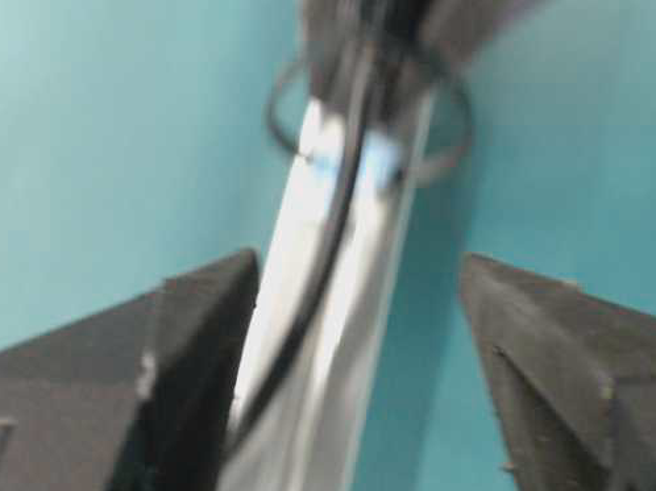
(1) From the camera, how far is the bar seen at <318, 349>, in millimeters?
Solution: 207mm
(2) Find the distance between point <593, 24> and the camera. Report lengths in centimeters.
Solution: 26.6cm
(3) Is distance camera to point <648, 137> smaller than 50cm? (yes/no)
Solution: yes
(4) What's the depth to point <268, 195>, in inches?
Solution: 9.1in
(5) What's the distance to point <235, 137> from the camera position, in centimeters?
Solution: 23.7cm
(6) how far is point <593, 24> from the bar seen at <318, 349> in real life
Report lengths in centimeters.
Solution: 14.0cm
